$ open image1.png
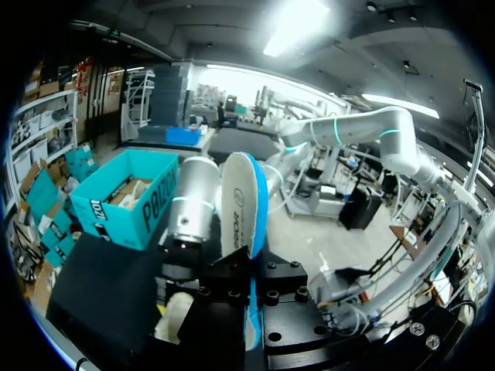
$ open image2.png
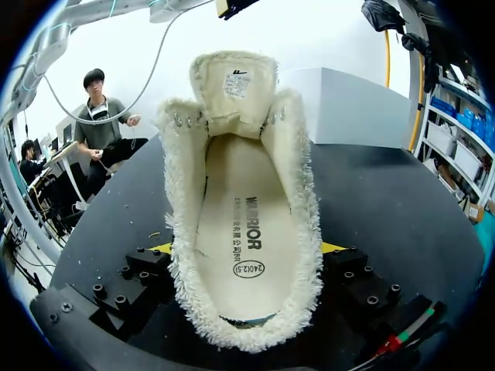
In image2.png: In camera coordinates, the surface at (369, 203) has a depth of 5.7 inches.
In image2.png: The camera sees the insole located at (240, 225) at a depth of 4.2 inches.
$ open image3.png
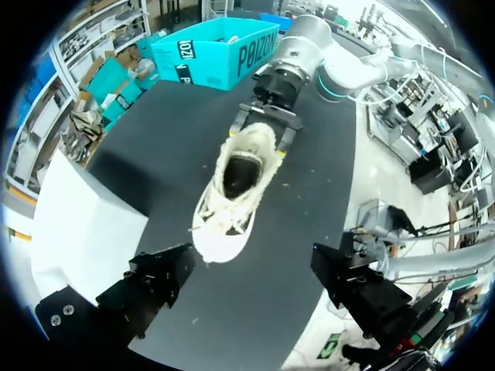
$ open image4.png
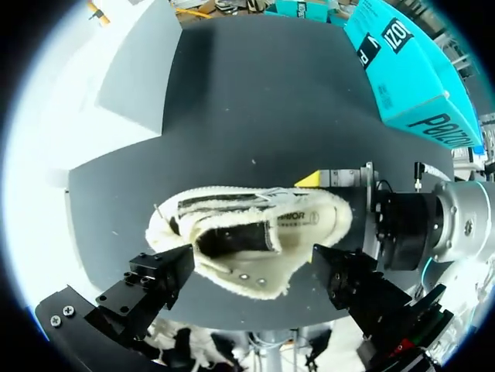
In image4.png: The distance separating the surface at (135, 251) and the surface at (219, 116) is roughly 11.2 inches.
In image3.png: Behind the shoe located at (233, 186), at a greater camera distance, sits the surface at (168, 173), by 2.3 inches.
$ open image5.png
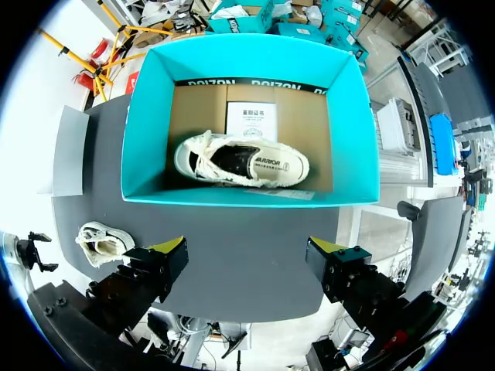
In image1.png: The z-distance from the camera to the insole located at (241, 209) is 4.5 inches.
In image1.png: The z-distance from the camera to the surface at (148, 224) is 16.5 inches.
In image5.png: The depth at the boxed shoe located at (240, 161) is 10.6 inches.
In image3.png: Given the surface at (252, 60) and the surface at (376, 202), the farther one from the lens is the surface at (376, 202).
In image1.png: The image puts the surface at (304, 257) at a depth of 57.1 inches.
